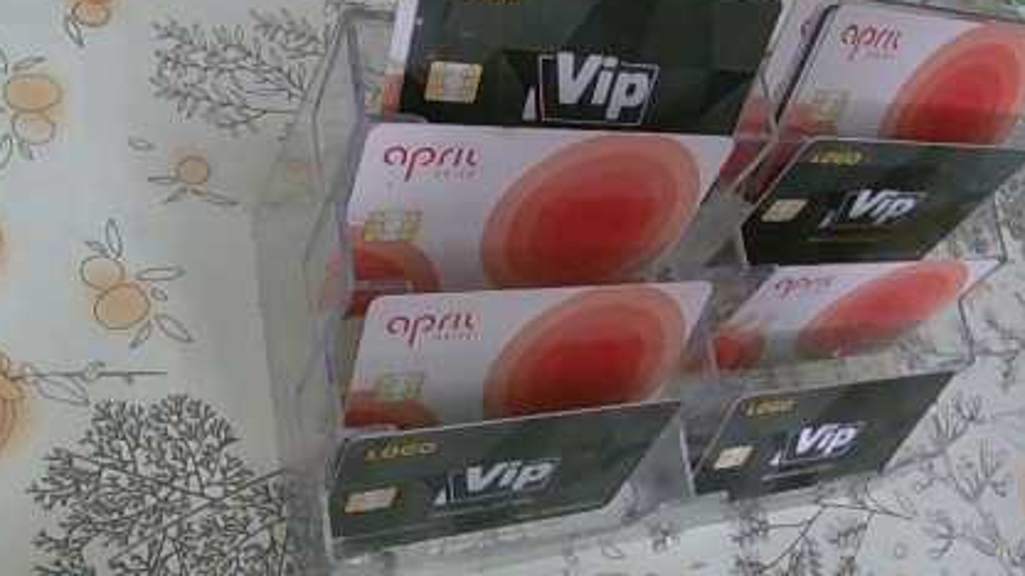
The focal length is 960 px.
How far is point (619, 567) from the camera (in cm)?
27.4
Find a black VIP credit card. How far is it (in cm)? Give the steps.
Pixel: (432, 483)
Edges: (329, 501), (656, 439)
Span in pixels = √((656 - 329)² + (501 - 439)²) = 333 px
Real span ≈ 8.4 cm
Depth = focal length · real span / span in pixels = 960 · 8.4 / 333 = 24.2 cm
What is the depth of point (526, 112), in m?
0.204
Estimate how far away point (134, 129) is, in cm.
25.4
